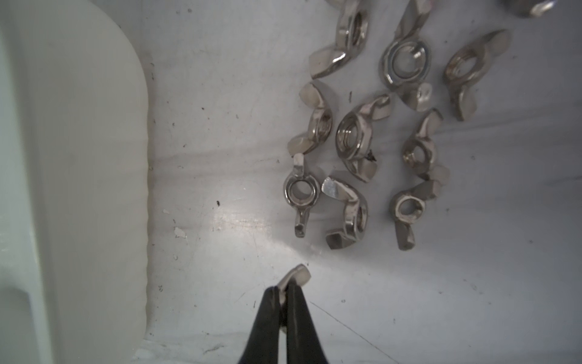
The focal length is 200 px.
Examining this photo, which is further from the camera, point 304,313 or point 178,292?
point 178,292

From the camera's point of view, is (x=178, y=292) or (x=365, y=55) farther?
(x=178, y=292)

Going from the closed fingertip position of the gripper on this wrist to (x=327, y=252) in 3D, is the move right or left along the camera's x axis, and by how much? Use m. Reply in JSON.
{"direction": "right", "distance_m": 0.024}

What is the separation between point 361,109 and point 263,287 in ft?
0.37

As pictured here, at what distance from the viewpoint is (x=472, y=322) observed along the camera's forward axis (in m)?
0.12

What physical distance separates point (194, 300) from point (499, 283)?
0.604 feet

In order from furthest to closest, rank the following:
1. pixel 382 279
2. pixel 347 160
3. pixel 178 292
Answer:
pixel 178 292
pixel 382 279
pixel 347 160

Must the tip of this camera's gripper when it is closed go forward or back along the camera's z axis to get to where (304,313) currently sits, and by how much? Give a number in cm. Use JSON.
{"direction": "back", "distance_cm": 2.0}

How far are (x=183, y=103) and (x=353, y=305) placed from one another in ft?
0.49

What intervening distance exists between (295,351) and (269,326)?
1.2 centimetres

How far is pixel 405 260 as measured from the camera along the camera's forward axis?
0.12m

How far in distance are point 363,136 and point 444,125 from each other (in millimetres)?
43

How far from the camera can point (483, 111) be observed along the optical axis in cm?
9.3

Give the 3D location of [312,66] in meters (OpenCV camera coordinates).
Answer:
(0.013, -0.051, 0.097)

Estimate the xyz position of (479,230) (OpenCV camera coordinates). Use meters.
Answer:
(0.100, 0.023, 0.105)

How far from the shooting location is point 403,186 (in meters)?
0.11

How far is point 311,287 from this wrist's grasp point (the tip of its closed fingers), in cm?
3.7

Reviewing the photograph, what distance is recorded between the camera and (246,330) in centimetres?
14.2

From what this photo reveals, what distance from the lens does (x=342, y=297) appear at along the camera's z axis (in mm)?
126

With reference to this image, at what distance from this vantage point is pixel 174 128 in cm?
11.7

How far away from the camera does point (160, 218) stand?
13.2 cm

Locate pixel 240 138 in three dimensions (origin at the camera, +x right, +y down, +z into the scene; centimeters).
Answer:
(-2.5, -2.2, 11.3)

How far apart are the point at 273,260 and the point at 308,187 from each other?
0.05m

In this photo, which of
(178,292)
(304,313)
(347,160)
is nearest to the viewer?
(304,313)

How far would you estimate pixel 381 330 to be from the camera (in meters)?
0.13

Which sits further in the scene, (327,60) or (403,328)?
(403,328)

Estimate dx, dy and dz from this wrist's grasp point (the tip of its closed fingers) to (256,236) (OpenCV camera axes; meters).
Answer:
(-0.018, -0.019, 0.030)
